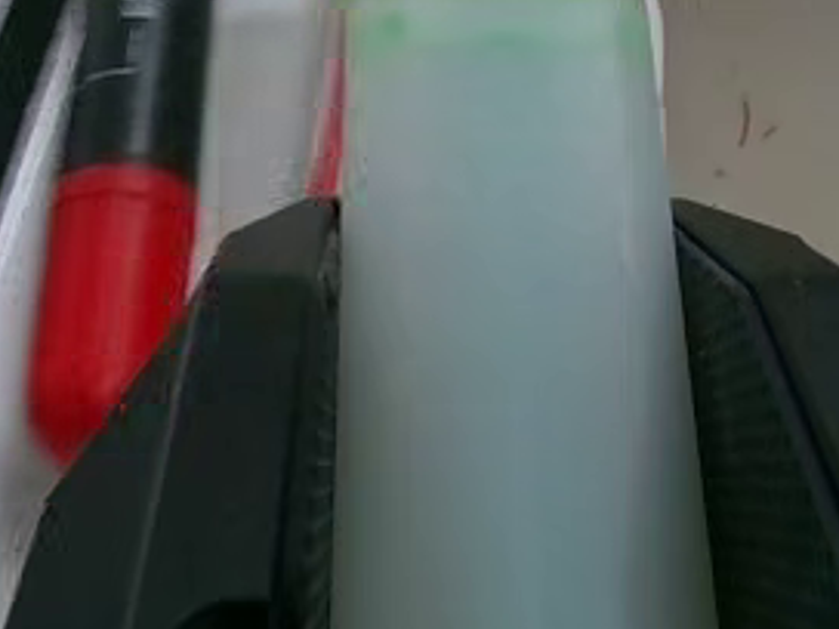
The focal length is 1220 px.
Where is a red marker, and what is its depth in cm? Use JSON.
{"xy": [124, 201], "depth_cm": 13.1}
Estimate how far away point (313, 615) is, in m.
0.065
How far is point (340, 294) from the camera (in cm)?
8.7
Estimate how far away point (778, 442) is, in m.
0.067
